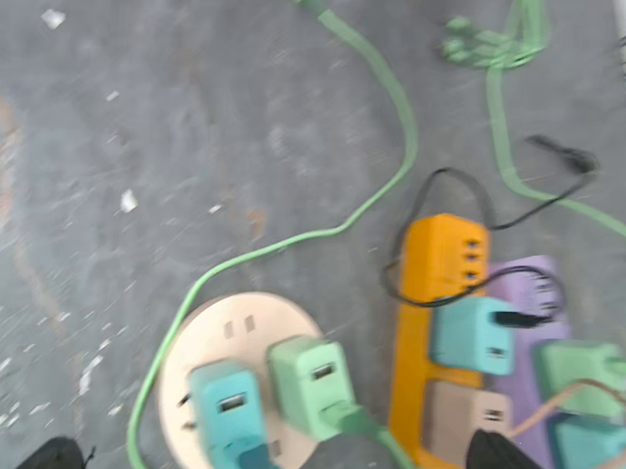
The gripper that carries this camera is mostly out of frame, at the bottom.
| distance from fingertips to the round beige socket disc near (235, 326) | 14.5 cm |
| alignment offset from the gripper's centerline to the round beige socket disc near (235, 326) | 2.0 cm left and 7.2 cm down |
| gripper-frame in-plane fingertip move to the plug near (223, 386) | 2.1 cm left and 6.0 cm down |
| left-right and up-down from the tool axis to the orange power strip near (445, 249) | 12.5 cm right and 6.5 cm down |
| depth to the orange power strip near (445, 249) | 29.6 cm |
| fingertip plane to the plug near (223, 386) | 7.3 cm |
